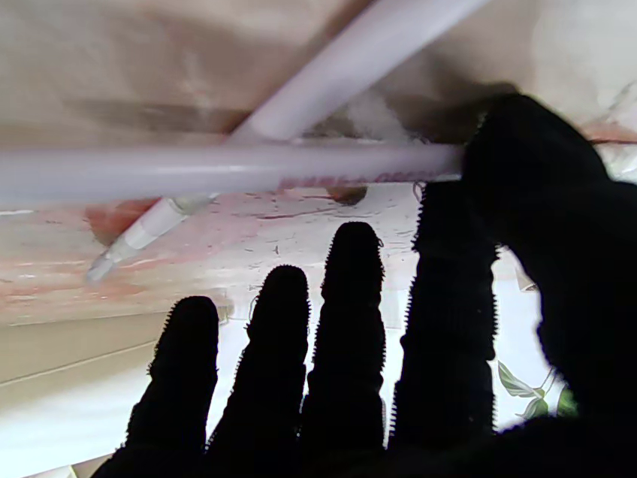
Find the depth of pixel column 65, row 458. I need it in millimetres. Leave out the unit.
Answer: 382
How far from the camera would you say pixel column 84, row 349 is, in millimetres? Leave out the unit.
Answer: 407
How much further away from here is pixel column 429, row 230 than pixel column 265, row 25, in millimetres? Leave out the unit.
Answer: 58
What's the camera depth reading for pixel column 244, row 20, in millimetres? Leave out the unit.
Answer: 56
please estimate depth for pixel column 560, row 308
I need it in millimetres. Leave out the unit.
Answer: 60
